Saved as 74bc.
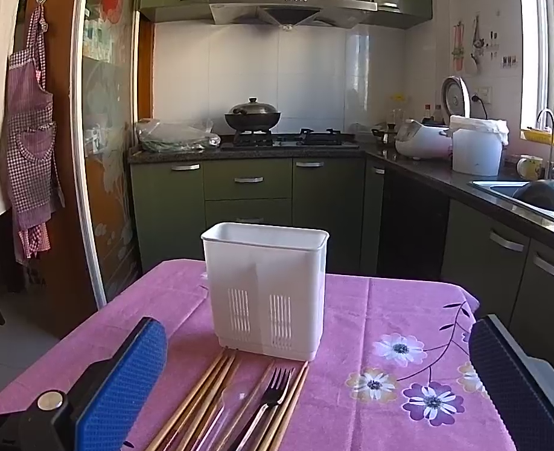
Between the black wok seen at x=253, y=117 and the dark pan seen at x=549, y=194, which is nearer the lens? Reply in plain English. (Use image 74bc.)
Of the dark pan seen at x=549, y=194 and the black wok seen at x=253, y=117, the one in front from the camera's view is the dark pan.
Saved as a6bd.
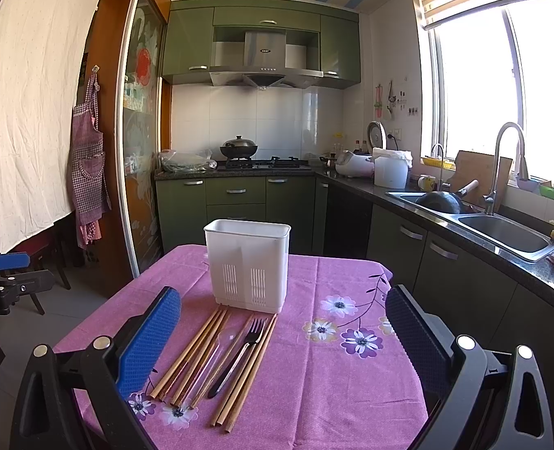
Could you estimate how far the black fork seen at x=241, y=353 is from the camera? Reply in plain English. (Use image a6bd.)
The distance from the camera to the black fork seen at x=241, y=353 comes out to 35cm.
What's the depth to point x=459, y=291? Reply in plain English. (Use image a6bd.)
Seen from the camera, point x=459, y=291 lies at a depth of 61cm.
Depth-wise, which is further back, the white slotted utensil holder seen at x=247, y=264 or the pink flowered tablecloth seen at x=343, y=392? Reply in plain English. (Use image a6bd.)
Of the white slotted utensil holder seen at x=247, y=264 and the pink flowered tablecloth seen at x=343, y=392, the more distant from the viewpoint is the white slotted utensil holder.
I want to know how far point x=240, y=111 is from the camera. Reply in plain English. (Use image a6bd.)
Point x=240, y=111 is at a depth of 226cm.
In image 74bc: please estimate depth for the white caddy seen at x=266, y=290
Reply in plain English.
Relative to the camera, the white caddy seen at x=266, y=290 sits at a depth of 43cm.
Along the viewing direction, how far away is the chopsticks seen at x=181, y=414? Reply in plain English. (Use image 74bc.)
Relative to the camera, the chopsticks seen at x=181, y=414 sit at a depth of 36cm.
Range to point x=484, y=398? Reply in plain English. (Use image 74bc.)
Along the camera's viewing axis, point x=484, y=398 is 35cm out.
